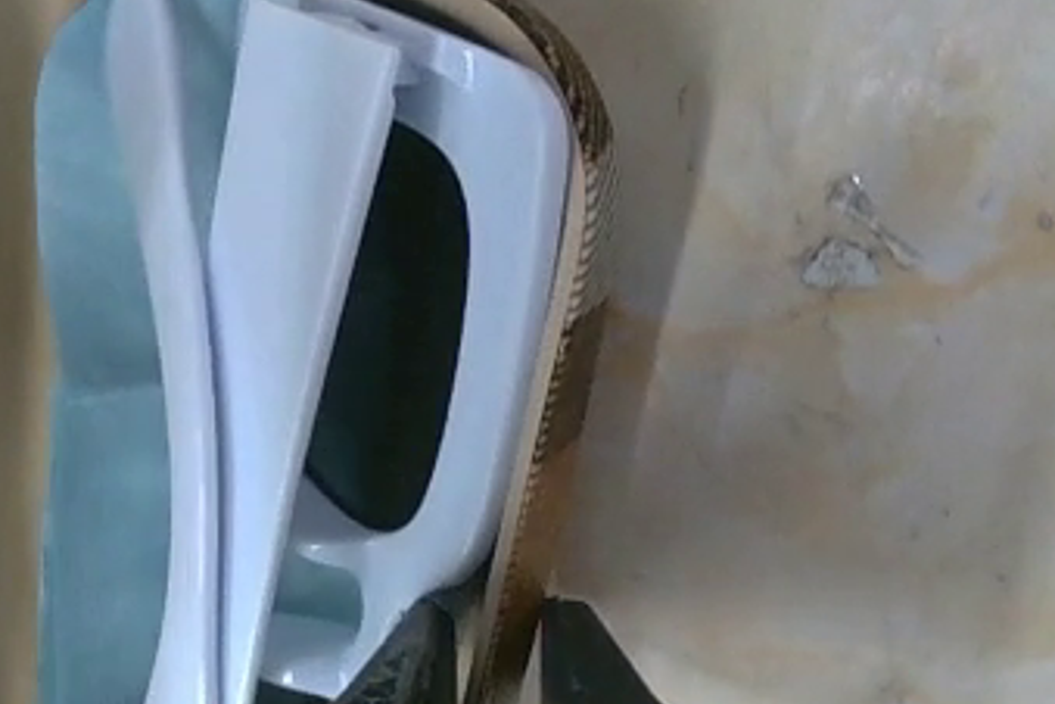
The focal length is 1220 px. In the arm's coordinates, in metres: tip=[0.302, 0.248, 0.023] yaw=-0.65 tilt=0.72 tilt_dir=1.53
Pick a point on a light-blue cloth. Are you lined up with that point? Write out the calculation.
Light-blue cloth: pixel (110, 428)
Where the gripper would land, going straight down: (504, 621)
Offset right in the image: about -0.040 m
Offset up in the image: about 0.025 m
Image right, in the arm's axes = (cos(yaw), sin(yaw)) = (cos(-0.65), sin(-0.65)) = (0.796, -0.605)
Image up, in the arm's axes = (-sin(yaw), cos(yaw)) = (0.605, 0.796)
Move = offset right * image right + offset up * image up = -0.040 * (0.796, -0.605) + 0.025 * (0.605, 0.796) = (-0.017, 0.044) m
Goal = tip + move = (0.302, 0.248) + (-0.017, 0.044) = (0.285, 0.292) m
Distance to move = sqrt((-0.017)^2 + 0.044^2) = 0.047 m
Lined up (within 0.02 m)? 0.047 >= 0.02, so no
